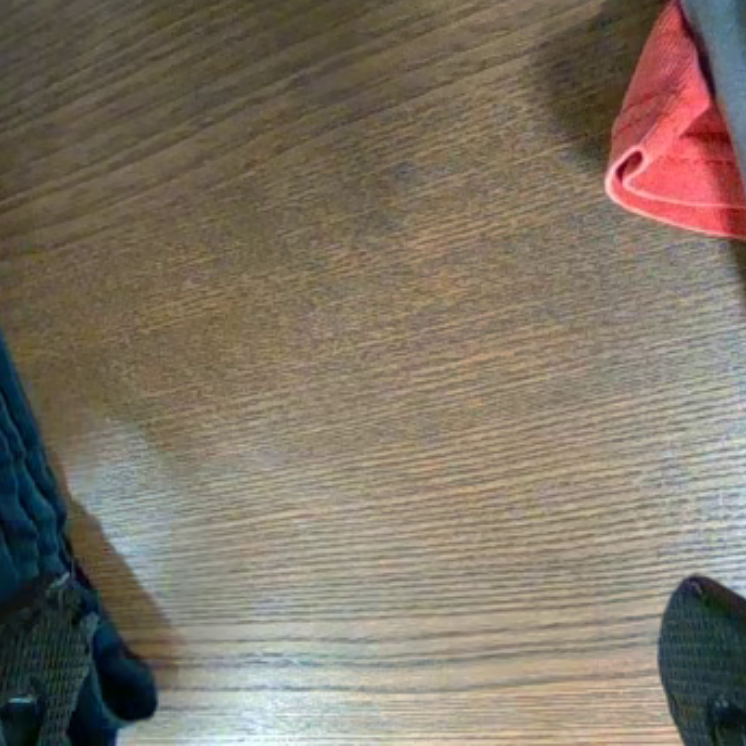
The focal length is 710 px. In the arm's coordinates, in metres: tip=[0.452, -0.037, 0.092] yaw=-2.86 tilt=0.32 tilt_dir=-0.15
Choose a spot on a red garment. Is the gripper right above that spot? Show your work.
Red garment: pixel (671, 174)
Where the gripper would land: (482, 379)
Offset right in the picture ≈ 0.040 m
Offset up in the picture ≈ 0.054 m
Picture right, in the arm's axes = (cos(yaw), sin(yaw)) = (cos(-2.86), sin(-2.86)) = (-0.961, -0.278)
Picture up, in the arm's axes = (-sin(yaw), cos(yaw)) = (0.278, -0.961)
Move = offset right * picture right + offset up * picture up = 0.040 * (-0.961, -0.278) + 0.054 * (0.278, -0.961) = (-0.023, -0.063) m
Goal = tip + move = (0.452, -0.037) + (-0.023, -0.063) = (0.429, -0.100) m
Distance to move = sqrt((-0.023)^2 + (-0.063)^2) = 0.067 m
Lined up (within 0.02 m)? 0.067 >= 0.02, so no
